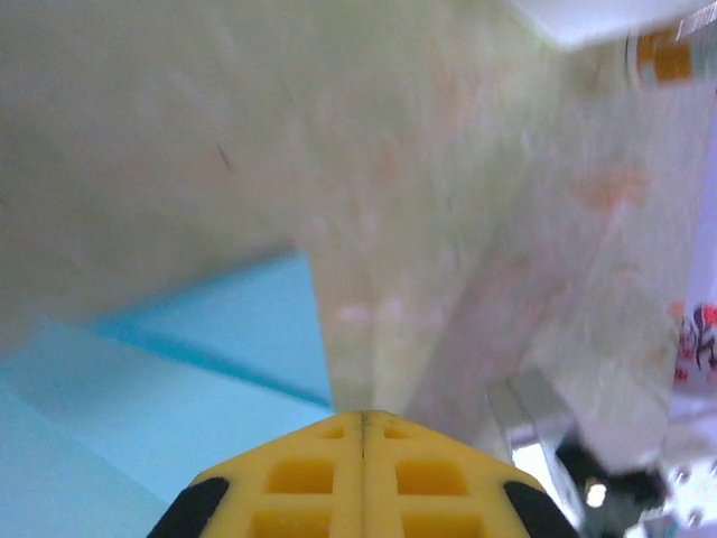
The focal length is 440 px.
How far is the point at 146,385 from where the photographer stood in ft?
0.39

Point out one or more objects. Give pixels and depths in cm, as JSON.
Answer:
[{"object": "sheet", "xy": [192, 371], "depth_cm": 12.6}]

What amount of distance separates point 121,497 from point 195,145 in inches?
3.82

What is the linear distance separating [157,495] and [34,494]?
30mm

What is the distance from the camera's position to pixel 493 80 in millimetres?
211

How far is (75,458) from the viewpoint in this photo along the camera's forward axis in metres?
0.11

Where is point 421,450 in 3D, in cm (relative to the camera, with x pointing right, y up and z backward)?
(1.0, -3.0, -7.3)

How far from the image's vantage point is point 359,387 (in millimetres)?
174

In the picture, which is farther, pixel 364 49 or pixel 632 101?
pixel 632 101

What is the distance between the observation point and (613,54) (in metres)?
0.31

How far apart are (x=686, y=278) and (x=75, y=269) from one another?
0.66 meters

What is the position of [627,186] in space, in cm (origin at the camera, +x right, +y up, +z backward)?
(22.3, 6.8, -36.1)

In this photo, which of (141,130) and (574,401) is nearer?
(141,130)

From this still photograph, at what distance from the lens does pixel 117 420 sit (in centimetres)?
11.4

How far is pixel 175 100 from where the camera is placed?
114 mm

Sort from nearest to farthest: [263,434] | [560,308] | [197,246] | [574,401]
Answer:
1. [197,246]
2. [263,434]
3. [560,308]
4. [574,401]

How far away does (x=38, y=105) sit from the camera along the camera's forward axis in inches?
3.75

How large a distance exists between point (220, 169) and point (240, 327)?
0.156 feet
